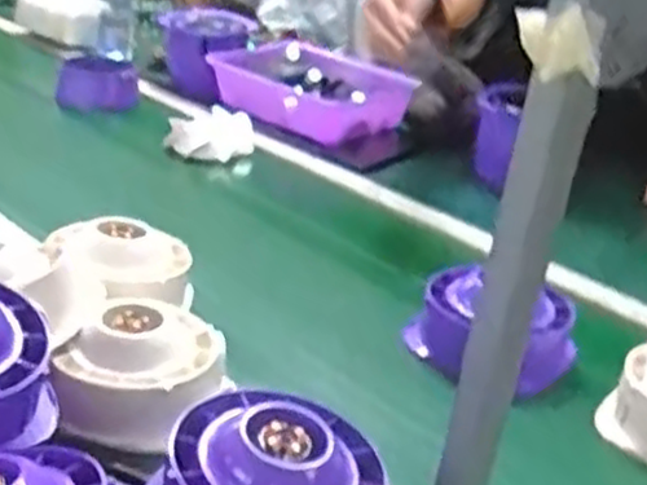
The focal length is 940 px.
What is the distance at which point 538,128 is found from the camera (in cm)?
45.9

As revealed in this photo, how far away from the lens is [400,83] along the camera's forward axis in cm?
131.7

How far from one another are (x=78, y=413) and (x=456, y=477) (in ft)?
0.90

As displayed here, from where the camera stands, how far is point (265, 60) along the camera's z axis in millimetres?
1476

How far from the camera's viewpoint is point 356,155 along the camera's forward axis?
1337 millimetres

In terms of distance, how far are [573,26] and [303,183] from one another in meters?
0.80

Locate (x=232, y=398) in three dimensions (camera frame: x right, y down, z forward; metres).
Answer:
(-0.057, 0.097, 0.572)

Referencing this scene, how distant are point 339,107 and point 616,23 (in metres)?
0.37

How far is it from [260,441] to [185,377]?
6.14 inches

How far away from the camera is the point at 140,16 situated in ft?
5.86

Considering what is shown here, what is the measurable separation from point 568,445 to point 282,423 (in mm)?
270

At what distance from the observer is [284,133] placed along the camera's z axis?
133.3 centimetres

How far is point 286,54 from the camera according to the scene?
1485 mm

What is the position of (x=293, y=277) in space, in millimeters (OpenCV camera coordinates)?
(-35, 40, 1058)

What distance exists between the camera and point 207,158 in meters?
1.24

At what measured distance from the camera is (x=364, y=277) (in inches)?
41.36

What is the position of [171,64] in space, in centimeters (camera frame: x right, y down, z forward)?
(-23.7, -27.2, 147.0)
